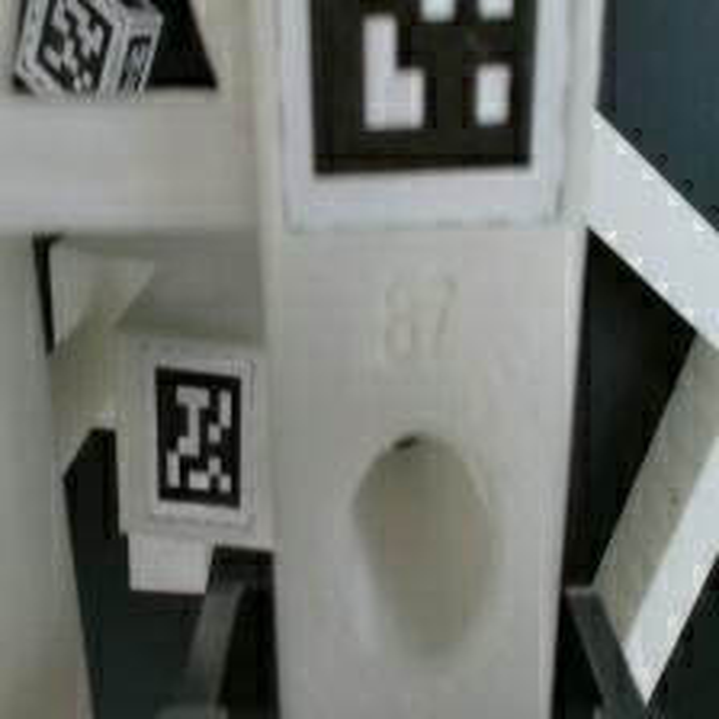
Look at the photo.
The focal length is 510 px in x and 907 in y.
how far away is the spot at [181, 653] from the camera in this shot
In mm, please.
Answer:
Approximately 256 millimeters.
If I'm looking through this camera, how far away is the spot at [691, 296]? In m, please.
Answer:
It's 0.200 meters away.
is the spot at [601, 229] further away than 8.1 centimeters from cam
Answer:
yes
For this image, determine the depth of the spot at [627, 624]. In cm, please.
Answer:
21.8 centimeters from the camera.
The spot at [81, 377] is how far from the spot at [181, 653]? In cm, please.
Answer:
That's roughly 14.7 centimeters.
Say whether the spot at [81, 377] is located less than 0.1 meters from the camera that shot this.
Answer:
no
